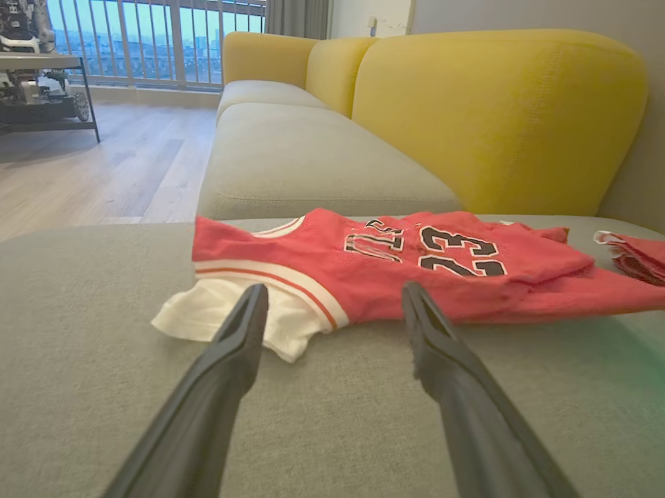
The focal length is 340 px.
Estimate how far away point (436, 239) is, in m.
0.361
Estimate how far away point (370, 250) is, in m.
0.332
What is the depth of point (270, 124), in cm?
106.2
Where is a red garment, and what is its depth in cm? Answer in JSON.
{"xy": [475, 284], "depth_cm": 26.1}
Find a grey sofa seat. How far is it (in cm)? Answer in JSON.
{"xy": [35, 369], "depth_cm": 22.1}
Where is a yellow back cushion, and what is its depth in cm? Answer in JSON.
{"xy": [337, 54], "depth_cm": 180.1}
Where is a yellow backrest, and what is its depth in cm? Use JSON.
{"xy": [506, 106], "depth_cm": 67.6}
